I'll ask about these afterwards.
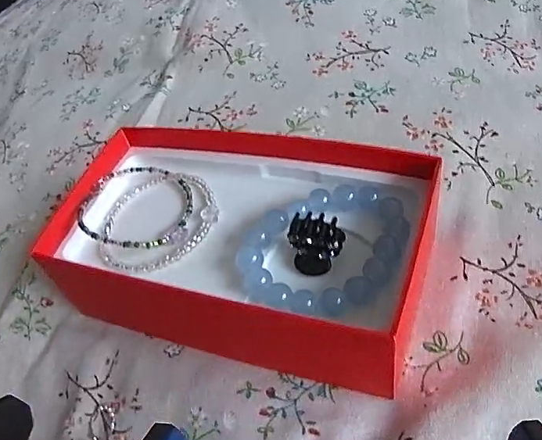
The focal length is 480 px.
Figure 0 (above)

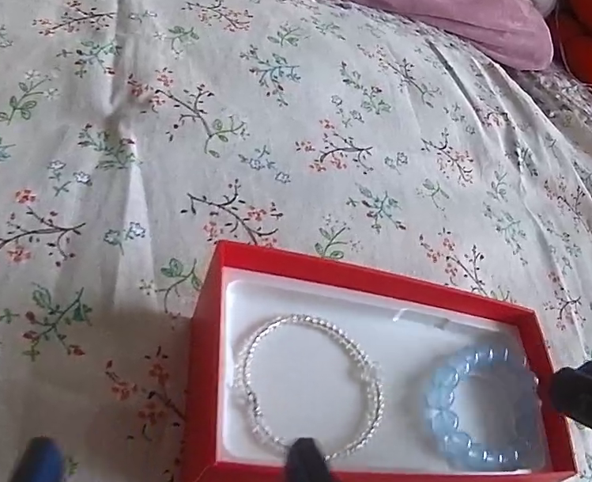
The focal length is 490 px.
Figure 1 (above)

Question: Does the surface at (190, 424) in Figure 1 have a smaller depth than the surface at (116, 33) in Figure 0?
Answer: Yes.

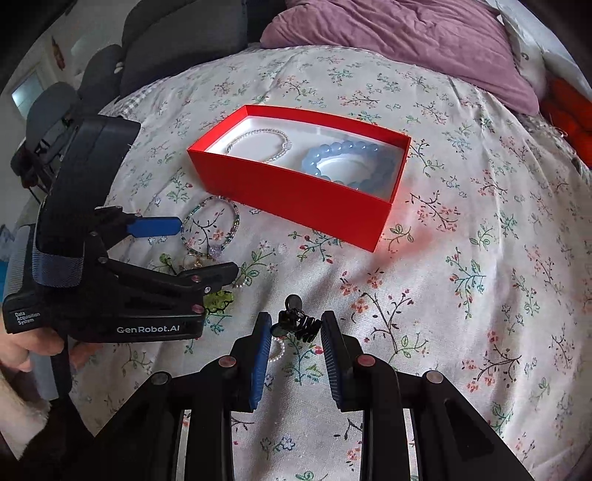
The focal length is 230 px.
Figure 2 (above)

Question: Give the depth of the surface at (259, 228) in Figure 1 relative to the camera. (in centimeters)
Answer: 27.0 cm.

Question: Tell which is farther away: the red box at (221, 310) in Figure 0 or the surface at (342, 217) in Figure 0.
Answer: The surface at (342, 217) in Figure 0.

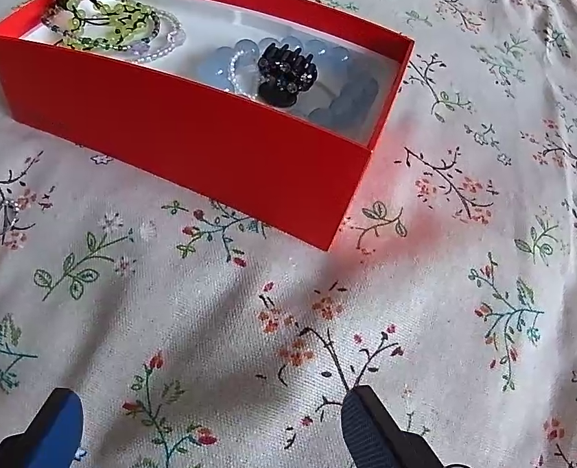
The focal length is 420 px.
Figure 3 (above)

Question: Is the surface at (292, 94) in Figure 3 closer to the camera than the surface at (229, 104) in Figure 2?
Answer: Yes.

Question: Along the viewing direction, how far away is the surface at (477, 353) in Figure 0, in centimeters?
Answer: 18.9 cm.

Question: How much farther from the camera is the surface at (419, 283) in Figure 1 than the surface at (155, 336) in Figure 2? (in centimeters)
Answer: 12.3 cm.

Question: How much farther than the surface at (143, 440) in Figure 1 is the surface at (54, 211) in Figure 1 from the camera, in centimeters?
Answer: 5.0 cm.

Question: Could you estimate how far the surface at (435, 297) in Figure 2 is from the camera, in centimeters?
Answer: 14.4 cm.

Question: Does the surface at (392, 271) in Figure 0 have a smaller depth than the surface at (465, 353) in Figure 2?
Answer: No.

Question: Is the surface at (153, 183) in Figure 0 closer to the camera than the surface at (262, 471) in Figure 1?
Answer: No.

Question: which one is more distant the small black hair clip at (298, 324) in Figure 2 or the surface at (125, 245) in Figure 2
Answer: The surface at (125, 245) in Figure 2.

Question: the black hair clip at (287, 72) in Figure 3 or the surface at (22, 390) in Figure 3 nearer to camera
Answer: The surface at (22, 390) in Figure 3.

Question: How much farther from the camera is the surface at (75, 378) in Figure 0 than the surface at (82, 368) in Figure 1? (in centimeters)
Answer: 4.5 cm.

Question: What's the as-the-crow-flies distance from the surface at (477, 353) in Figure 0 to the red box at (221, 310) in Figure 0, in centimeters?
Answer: 11.1 cm.

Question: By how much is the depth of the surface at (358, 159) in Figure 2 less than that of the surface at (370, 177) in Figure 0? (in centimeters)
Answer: 4.8 cm.

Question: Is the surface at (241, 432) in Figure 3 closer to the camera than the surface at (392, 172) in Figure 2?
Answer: Yes.

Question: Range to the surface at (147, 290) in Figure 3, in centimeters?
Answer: 14.5 cm.

